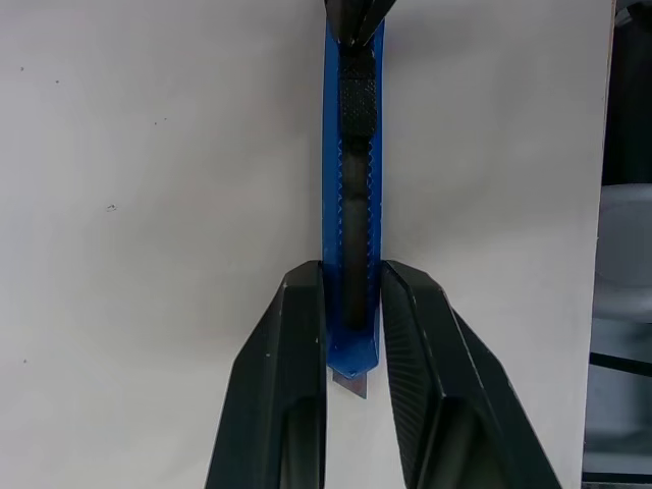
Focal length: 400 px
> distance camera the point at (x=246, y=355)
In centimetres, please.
6.7 cm.
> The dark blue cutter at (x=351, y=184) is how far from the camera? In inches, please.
3.6 in.
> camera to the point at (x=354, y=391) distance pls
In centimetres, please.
11.0 cm.
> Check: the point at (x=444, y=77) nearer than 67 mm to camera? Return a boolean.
False
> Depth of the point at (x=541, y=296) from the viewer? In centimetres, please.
11.6 cm.
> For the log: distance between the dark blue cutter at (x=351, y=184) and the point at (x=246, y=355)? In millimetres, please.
45 mm.
